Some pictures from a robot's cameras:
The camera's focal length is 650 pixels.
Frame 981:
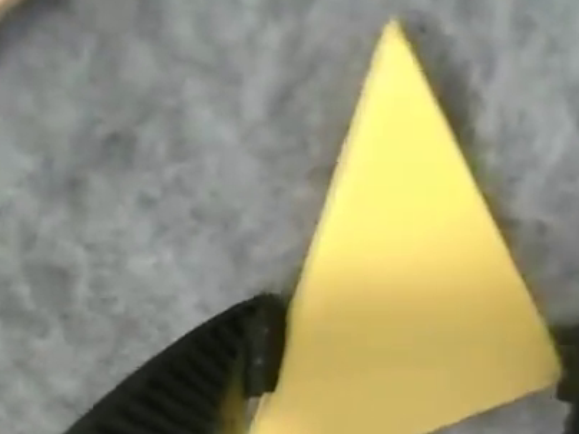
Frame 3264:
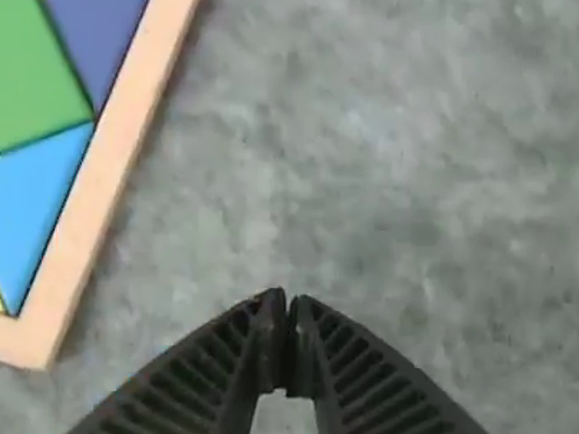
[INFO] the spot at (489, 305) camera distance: 7 inches
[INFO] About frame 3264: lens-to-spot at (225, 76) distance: 7 inches
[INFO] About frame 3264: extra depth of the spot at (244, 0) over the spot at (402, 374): 3 inches
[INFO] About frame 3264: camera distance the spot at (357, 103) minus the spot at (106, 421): 3 inches
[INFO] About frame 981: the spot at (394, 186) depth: 4 inches
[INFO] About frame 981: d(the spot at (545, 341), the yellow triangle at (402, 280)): 1 inch
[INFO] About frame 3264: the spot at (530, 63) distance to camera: 7 inches
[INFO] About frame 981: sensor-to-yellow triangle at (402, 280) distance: 4 inches
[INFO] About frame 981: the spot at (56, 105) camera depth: 4 inches
